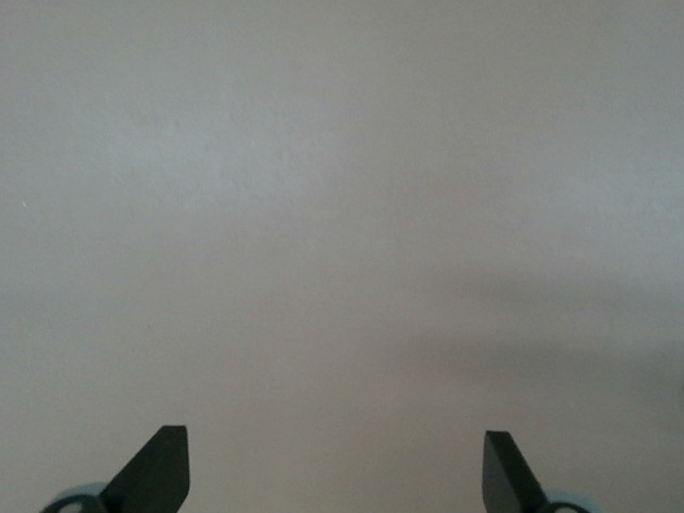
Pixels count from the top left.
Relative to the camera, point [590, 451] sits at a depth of 24 inches.
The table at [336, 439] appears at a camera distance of 24 inches.
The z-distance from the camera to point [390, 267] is 24 inches.
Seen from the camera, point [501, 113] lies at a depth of 23 inches.
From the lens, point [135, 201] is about 24 inches away.
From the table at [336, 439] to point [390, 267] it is 9 inches.
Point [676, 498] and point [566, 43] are 23 inches apart.
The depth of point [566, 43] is 23 inches.
